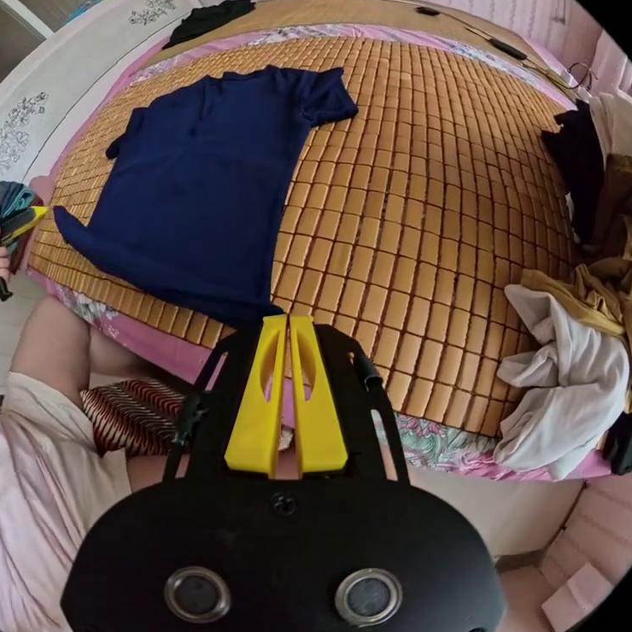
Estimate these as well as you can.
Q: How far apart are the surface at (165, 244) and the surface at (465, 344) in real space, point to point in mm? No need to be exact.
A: ~418 millimetres
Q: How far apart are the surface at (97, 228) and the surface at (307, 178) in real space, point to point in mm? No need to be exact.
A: ~423 millimetres
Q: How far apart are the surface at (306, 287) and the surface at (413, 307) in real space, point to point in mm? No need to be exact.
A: ~120 millimetres
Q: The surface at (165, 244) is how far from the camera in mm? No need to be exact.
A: ~304 millimetres
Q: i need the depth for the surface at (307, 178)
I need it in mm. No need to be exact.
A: ~297 millimetres
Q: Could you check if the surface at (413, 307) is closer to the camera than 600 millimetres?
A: yes
